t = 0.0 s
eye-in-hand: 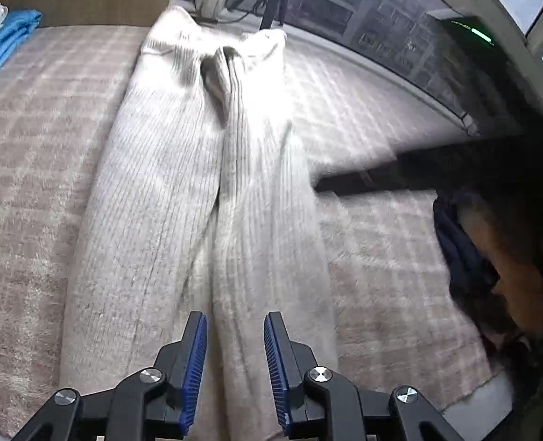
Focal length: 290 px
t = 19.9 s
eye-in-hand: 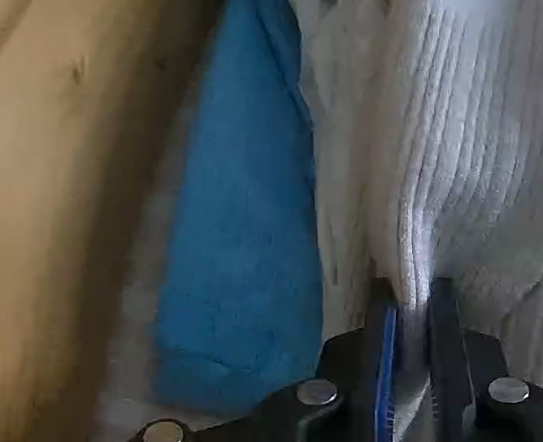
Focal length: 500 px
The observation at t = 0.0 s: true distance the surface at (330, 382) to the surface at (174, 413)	4.5 cm.
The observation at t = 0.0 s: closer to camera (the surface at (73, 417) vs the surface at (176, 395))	The surface at (73, 417).
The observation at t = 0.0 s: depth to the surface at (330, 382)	7.2 cm.
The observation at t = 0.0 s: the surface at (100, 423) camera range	5.2 cm.
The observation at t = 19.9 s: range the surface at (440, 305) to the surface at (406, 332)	1.0 cm.
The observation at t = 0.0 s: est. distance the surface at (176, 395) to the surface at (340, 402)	4.5 cm.
